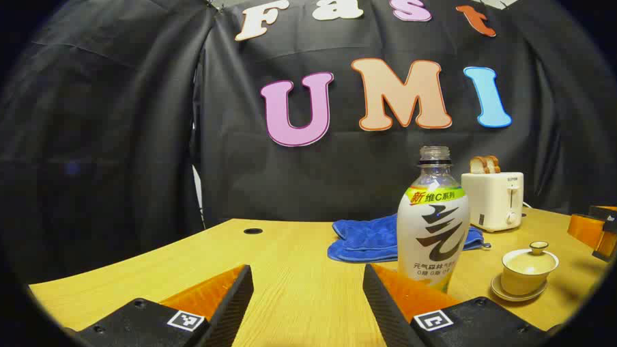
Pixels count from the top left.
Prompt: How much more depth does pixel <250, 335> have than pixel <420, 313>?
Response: 102 mm

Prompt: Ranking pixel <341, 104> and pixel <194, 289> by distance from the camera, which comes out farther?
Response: pixel <341, 104>

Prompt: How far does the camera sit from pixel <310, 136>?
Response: 883 mm

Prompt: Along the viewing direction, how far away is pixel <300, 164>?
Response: 895 mm

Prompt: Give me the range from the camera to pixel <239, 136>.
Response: 958 mm

